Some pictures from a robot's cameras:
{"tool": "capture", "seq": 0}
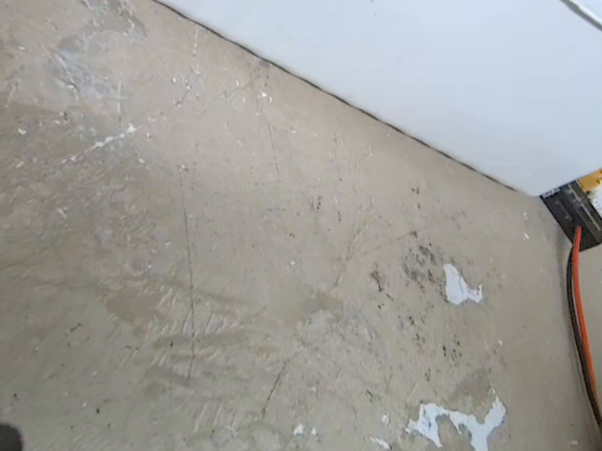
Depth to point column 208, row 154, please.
26.7 centimetres
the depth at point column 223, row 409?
23.5 centimetres
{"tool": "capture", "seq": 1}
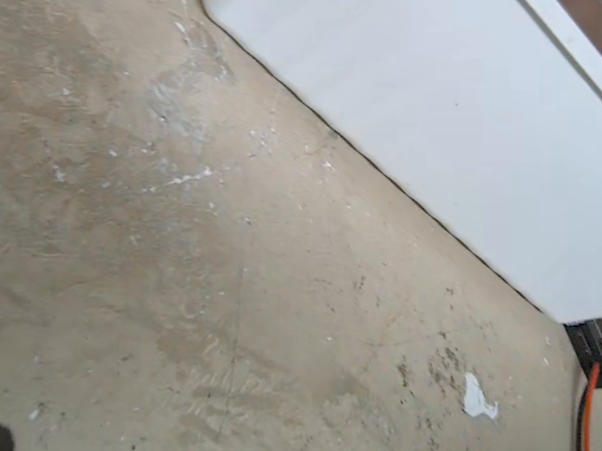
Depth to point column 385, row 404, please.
29.3 centimetres
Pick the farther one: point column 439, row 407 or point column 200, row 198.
Point column 439, row 407
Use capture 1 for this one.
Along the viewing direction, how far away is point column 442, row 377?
32.6 centimetres
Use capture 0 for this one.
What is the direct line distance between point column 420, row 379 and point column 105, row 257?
15.6 centimetres
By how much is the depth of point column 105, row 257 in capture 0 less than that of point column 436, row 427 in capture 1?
8.5 centimetres
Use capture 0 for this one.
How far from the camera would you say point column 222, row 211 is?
26.2 centimetres
